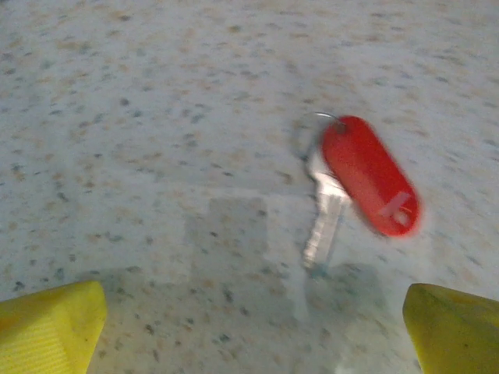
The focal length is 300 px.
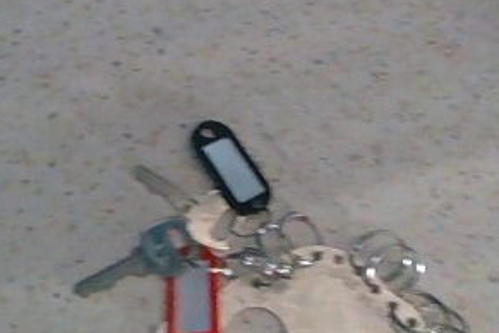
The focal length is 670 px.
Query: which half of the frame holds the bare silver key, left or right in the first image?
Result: right
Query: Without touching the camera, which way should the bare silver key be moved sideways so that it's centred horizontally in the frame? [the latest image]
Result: right
